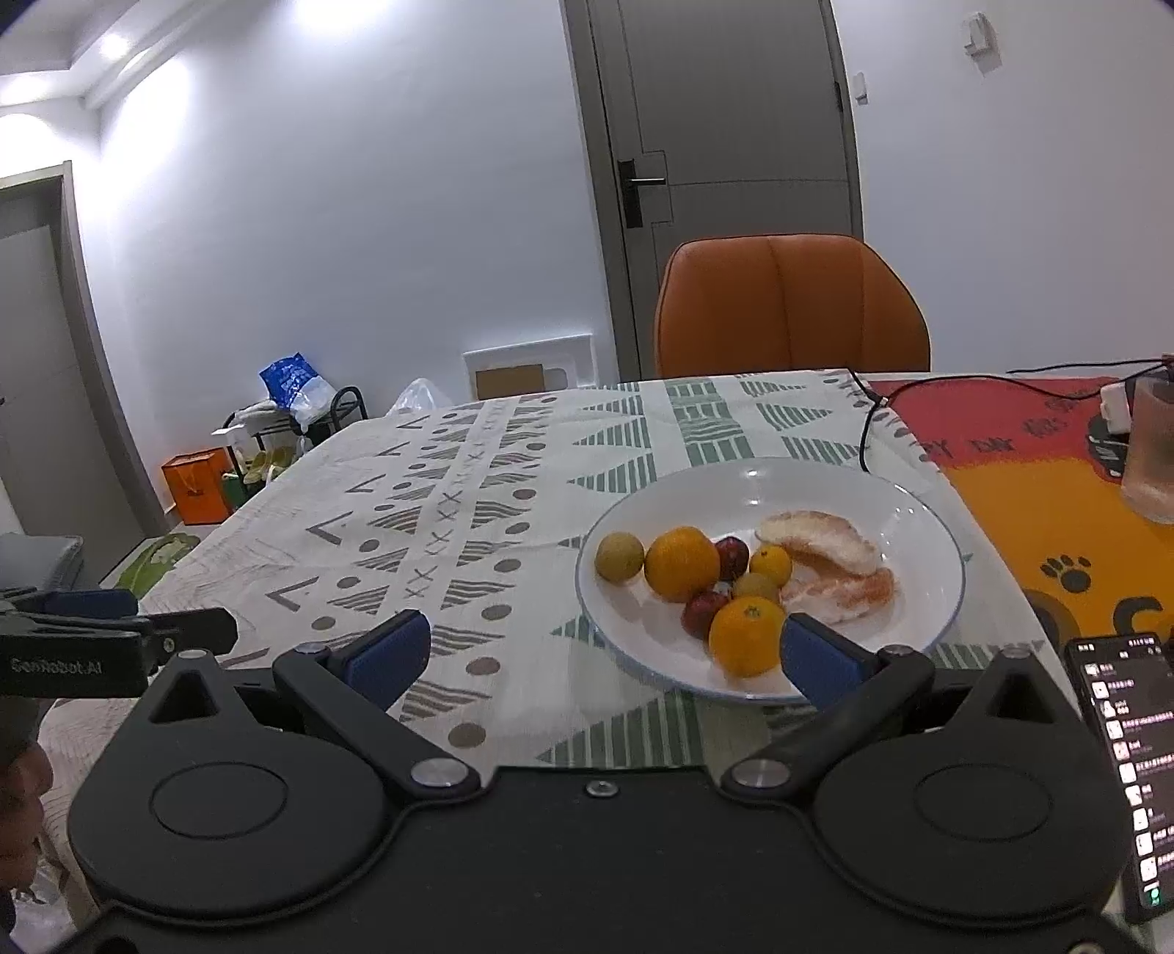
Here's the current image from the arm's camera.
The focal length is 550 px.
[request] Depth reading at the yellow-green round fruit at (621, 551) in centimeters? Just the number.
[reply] 28.4
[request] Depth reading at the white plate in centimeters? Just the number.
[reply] 34.6
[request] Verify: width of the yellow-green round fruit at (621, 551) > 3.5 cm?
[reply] no
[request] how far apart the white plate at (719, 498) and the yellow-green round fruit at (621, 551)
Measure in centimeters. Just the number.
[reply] 9.4
